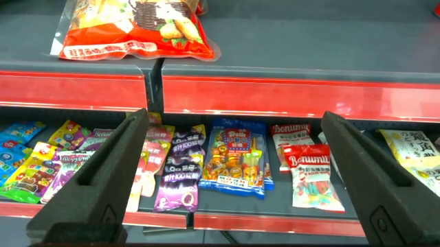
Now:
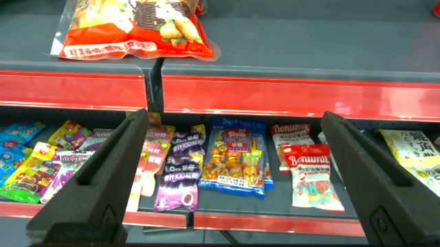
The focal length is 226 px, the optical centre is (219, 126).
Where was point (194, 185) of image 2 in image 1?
[195, 185]
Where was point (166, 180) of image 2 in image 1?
[166, 180]
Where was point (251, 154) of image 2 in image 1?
[251, 154]
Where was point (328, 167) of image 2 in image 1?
[328, 167]
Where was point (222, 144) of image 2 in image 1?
[222, 144]
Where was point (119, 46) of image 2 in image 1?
[119, 46]
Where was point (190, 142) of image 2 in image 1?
[190, 142]
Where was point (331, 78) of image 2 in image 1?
[331, 79]
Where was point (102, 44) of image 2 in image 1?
[102, 45]
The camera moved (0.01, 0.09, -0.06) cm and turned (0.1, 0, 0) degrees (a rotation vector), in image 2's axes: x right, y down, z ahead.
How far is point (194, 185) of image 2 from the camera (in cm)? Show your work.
Same point in image 1: (195, 185)
Lens distortion: small
Corrected for the turn = (195, 185) rotated by (-0.1, 0, 0) degrees = (195, 185)
Parallax in x = 195 - 194 = 1 px, too small to triangulate
Estimated depth: about 46.0 cm
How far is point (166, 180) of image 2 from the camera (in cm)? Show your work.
Same point in image 1: (166, 180)
Lens distortion: small
Corrected for the turn = (166, 180) rotated by (-0.1, 0, 0) degrees = (166, 180)
Parallax in x = 166 - 166 = 0 px, too small to triangulate
Estimated depth: about 47.0 cm
